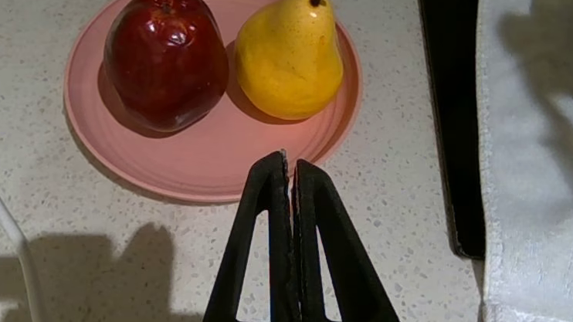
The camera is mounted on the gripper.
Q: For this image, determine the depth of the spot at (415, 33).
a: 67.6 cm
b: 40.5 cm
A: b
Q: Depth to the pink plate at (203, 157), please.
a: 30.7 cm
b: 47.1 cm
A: a
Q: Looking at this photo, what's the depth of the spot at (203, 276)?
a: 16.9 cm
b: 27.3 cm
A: b
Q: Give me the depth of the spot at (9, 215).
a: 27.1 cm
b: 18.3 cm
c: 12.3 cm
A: a
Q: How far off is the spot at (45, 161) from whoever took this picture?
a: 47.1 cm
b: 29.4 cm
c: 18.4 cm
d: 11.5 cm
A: b
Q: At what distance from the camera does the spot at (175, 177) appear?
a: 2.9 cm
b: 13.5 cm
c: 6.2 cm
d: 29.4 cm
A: d
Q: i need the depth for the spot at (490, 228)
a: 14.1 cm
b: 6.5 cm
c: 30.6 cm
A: c
